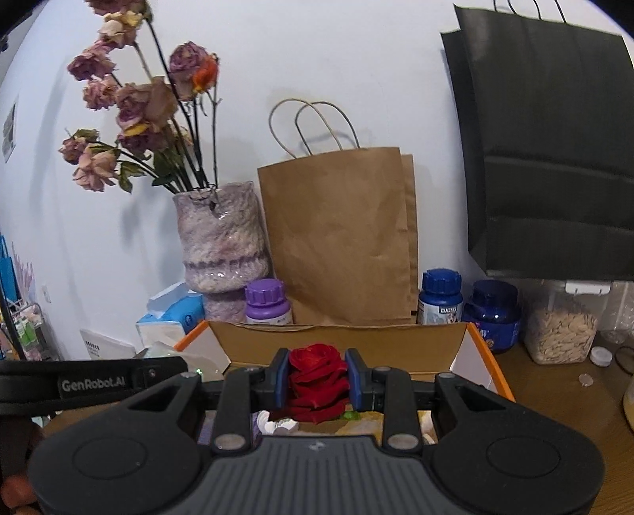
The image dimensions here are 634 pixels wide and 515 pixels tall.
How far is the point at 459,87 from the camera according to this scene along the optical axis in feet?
0.882

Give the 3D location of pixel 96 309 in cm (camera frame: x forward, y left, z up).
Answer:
(77.6, 74.0, -7.7)

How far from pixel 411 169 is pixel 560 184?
0.627 ft

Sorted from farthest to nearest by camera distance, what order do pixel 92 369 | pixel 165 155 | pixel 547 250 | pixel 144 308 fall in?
pixel 144 308 → pixel 165 155 → pixel 547 250 → pixel 92 369

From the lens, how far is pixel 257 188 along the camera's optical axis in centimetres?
44.7

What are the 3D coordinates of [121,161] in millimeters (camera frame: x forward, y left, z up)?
(333, 287, 182)

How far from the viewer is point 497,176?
0.799 feet

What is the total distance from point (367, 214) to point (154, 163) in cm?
31.4

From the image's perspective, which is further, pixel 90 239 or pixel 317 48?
pixel 90 239

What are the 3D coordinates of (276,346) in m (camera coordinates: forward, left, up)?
(0.355, 0.051, -0.074)

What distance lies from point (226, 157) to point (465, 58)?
392 mm

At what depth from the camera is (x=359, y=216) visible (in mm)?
342

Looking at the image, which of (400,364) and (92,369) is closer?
(92,369)

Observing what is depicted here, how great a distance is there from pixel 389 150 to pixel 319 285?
0.195 m

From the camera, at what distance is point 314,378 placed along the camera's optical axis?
0.115 metres

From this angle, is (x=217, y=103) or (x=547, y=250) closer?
(x=547, y=250)

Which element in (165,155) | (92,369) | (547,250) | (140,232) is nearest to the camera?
(92,369)

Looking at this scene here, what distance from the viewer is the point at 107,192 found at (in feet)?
1.906

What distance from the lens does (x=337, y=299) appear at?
383mm

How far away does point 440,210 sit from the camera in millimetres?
377

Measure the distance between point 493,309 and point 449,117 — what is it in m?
0.264

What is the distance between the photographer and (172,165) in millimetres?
346

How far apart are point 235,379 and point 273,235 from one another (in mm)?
349
